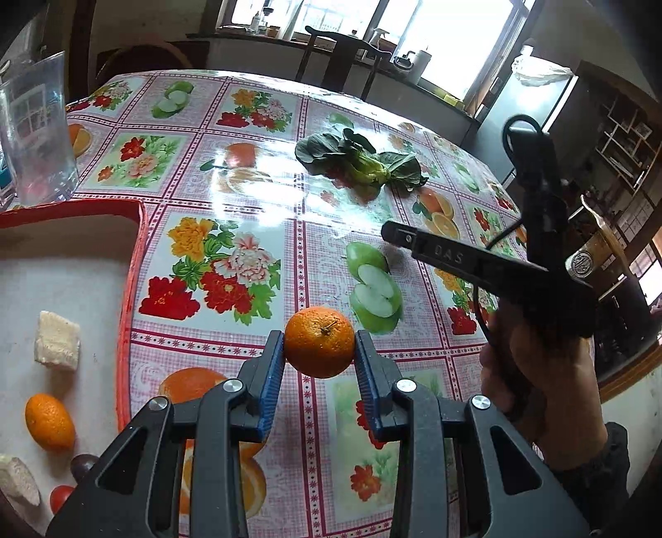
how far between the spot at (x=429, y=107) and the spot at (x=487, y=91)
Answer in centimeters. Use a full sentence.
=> The spot at (x=429, y=107) and the spot at (x=487, y=91) are 50.5 centimeters apart.
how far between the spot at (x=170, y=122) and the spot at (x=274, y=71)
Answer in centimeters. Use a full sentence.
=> The spot at (x=170, y=122) and the spot at (x=274, y=71) are 119.0 centimeters apart.
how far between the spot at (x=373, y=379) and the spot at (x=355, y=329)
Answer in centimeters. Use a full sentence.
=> The spot at (x=373, y=379) and the spot at (x=355, y=329) are 9.3 centimeters apart.
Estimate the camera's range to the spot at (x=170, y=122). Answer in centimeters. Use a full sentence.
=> Looking through the camera, the spot at (x=170, y=122) is about 23.7 centimeters away.
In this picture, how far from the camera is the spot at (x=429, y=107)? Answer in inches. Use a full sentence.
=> Seen from the camera, the spot at (x=429, y=107) lies at a depth of 49.3 inches.
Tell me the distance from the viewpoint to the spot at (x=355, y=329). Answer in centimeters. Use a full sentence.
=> The estimated depth of the spot at (x=355, y=329) from the camera is 17.6 centimeters.
